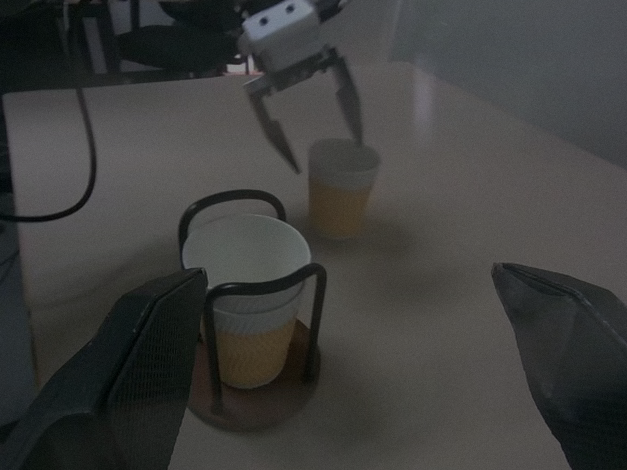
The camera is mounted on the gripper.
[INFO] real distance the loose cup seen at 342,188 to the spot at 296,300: 170mm
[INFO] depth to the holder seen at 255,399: 286mm
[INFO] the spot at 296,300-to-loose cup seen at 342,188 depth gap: 145mm
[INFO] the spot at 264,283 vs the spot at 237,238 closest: the spot at 264,283
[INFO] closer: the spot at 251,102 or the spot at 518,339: the spot at 518,339
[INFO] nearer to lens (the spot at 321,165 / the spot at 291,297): the spot at 291,297
